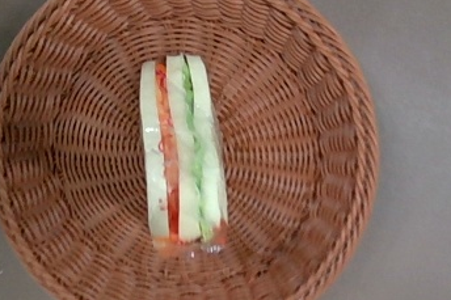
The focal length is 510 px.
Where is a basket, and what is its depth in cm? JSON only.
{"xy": [63, 155], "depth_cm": 41.8}
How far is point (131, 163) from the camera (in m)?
0.413
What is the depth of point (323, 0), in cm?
39.8
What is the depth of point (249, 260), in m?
0.432
